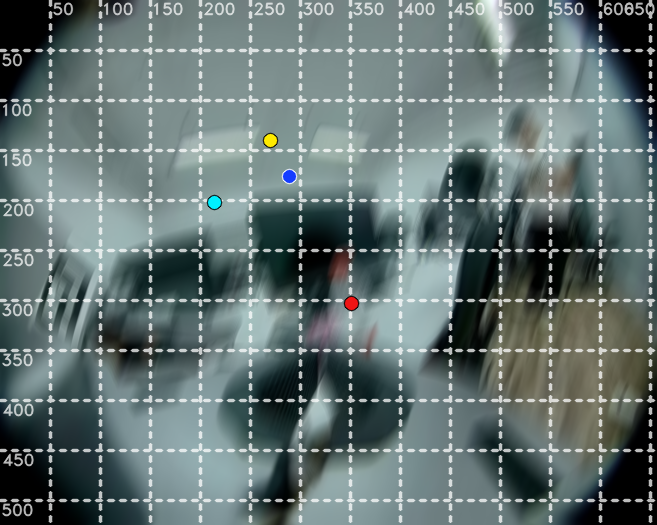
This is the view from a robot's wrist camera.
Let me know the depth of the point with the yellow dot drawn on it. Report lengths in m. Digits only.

2.39

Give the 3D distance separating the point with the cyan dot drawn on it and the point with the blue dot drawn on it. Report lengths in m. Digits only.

1.65

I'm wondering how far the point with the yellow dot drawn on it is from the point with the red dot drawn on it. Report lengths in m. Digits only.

3.42

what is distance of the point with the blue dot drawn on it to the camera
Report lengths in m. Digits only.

3.09

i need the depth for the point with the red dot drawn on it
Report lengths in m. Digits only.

0.23

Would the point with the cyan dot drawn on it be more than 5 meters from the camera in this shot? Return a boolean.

False

